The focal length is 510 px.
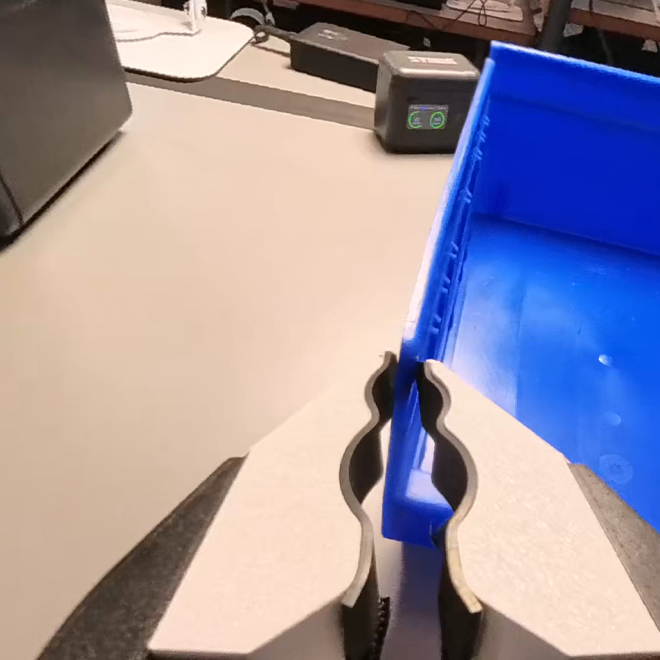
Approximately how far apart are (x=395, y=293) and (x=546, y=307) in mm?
91

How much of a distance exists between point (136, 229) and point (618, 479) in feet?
1.004

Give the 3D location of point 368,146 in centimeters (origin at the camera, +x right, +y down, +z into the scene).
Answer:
(3.8, -14.6, 45.6)

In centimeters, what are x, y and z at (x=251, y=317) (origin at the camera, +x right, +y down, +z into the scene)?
(-3.8, -0.3, 29.3)

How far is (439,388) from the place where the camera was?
117 millimetres

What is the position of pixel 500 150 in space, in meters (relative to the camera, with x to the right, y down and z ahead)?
(0.118, -0.116, 0.351)

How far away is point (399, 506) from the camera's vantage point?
14.2 centimetres

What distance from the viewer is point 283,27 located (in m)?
1.760

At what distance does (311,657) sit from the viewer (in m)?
0.063

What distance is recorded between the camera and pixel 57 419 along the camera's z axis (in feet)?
0.783

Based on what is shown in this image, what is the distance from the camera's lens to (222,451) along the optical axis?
0.743ft

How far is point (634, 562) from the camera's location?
6.6cm

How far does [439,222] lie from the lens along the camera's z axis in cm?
17.2

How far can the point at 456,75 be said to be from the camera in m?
0.418
